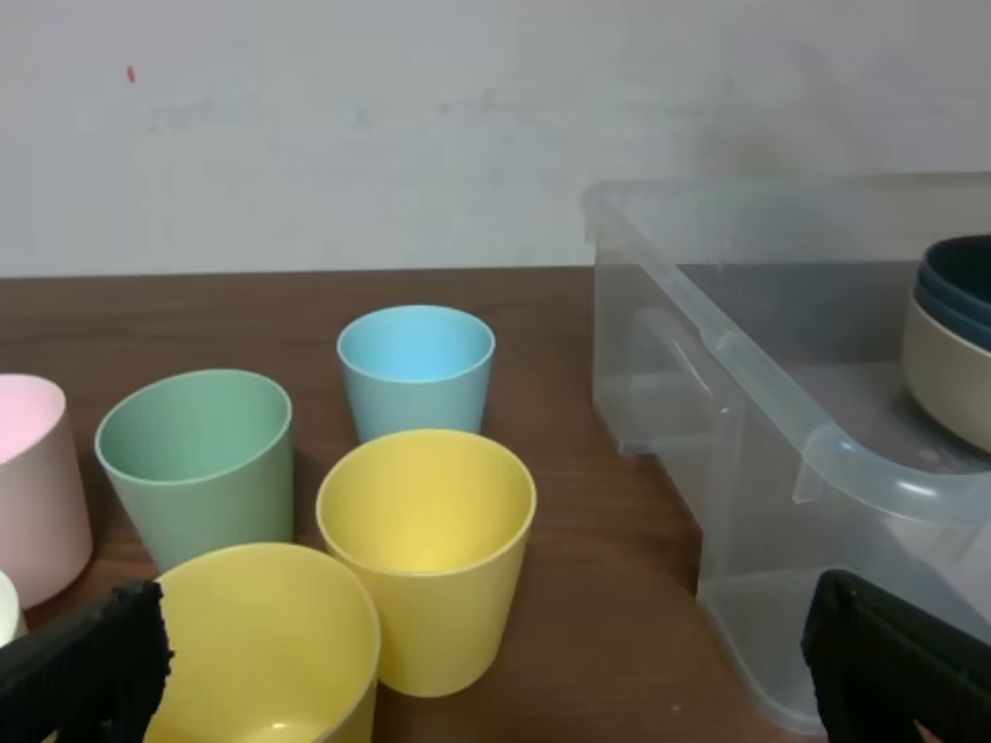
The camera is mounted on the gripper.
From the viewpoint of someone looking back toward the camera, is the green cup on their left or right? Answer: Right
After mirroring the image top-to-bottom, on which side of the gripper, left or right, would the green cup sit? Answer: Left
